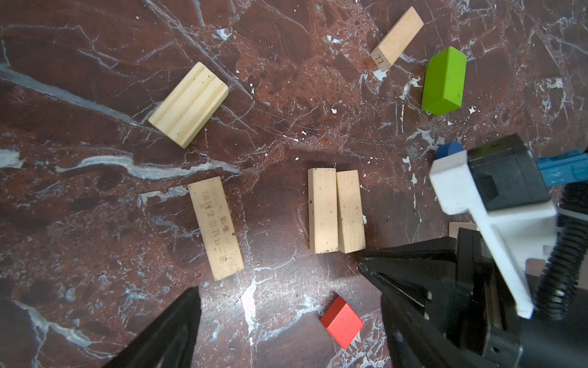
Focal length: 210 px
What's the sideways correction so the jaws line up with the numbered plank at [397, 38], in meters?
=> Roughly 0.123 meters right for the numbered plank at [397, 38].
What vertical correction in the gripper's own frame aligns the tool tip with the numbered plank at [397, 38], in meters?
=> The up/down move of the end effector in its own frame that lines it up with the numbered plank at [397, 38] is 0.120 meters up.
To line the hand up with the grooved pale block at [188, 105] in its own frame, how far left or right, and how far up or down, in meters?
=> In gripper coordinates, pointing the fingers straight at the grooved pale block at [188, 105] calls for a shift of 0.081 meters left and 0.066 meters up.
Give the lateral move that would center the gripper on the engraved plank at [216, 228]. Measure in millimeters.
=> Best guess: 60 millimeters left.
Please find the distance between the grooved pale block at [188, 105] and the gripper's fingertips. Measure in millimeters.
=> Something like 153 millimeters.
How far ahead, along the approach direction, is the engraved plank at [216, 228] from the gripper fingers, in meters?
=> 0.074 meters ahead.
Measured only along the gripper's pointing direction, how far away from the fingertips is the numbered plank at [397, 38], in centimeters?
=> Around 21.4 centimeters to go.
